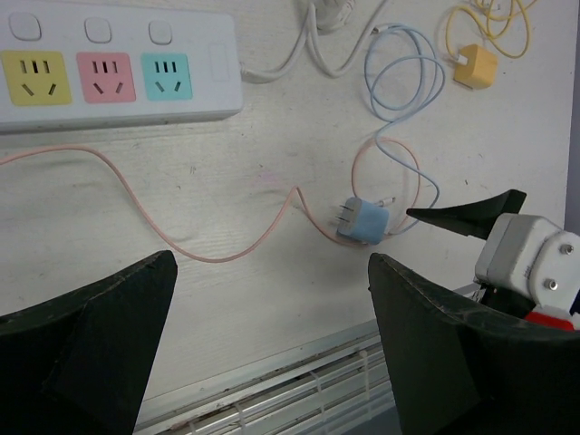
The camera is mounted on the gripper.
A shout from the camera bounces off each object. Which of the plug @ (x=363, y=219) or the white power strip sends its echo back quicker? the white power strip
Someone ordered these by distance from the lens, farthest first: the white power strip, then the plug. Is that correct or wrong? wrong
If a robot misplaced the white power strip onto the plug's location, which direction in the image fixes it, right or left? left
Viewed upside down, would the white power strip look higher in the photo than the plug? no
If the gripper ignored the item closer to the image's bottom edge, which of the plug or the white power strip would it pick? the white power strip
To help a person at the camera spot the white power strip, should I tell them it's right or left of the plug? left
